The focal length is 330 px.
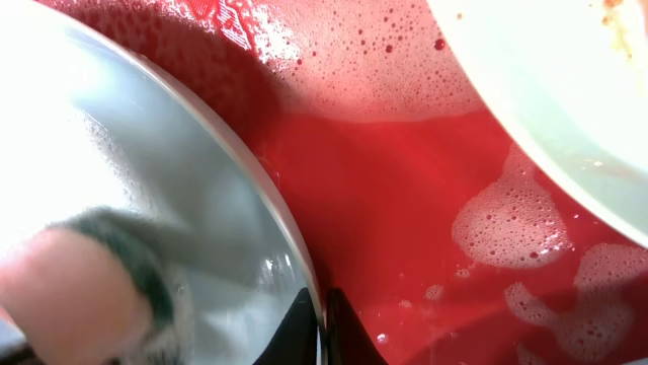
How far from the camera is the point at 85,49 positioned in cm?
9.4

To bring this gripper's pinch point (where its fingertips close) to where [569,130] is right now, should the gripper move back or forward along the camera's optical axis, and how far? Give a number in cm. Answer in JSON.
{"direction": "back", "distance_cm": 2.6}

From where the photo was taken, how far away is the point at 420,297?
0.313 ft

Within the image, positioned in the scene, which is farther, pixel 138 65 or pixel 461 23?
pixel 138 65

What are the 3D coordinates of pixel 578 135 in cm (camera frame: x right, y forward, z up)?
(5.4, 6.9, 1.0)

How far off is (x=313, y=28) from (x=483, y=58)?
39 mm

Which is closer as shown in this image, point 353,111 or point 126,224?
point 353,111

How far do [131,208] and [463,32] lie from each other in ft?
0.368

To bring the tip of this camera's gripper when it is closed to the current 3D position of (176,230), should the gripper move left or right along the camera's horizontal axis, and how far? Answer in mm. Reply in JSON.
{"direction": "left", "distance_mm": 48}

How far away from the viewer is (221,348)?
11.6 cm

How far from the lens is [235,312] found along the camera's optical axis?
110 millimetres

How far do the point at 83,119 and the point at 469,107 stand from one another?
0.378ft

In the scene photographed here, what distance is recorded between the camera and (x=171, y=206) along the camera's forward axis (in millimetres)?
106

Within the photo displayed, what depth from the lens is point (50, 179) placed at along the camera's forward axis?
117 mm

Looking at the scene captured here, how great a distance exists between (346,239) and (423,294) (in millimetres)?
27

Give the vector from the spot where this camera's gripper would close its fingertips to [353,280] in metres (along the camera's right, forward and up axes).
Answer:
(0.010, 0.005, 0.005)

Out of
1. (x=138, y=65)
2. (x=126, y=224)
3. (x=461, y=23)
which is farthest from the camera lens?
(x=126, y=224)

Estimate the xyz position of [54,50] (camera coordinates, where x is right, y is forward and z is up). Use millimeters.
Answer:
(-79, 97, 39)

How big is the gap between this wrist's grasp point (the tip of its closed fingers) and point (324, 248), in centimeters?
1.5

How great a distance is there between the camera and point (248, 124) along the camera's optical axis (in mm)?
92

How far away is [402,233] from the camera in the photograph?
91mm

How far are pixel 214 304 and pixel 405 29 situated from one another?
0.335 feet

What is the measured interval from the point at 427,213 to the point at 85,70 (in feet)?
0.354

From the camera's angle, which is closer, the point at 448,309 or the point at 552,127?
the point at 552,127

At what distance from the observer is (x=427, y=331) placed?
0.098m

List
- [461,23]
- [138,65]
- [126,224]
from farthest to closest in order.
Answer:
[126,224], [138,65], [461,23]

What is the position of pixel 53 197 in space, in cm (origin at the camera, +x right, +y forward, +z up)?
(-9.8, 12.0, -0.6)
